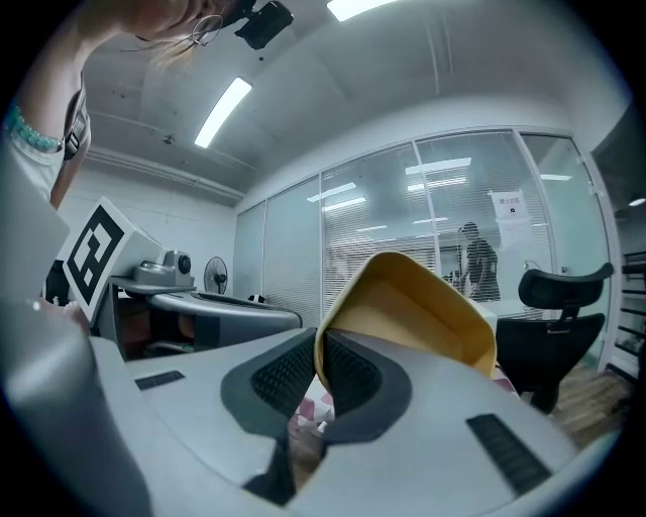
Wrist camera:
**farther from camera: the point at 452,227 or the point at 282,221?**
The point at 282,221.

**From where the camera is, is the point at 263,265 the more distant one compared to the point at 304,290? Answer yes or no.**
Yes.

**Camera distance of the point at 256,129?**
2.12 metres.

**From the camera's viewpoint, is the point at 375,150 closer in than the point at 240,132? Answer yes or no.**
Yes.

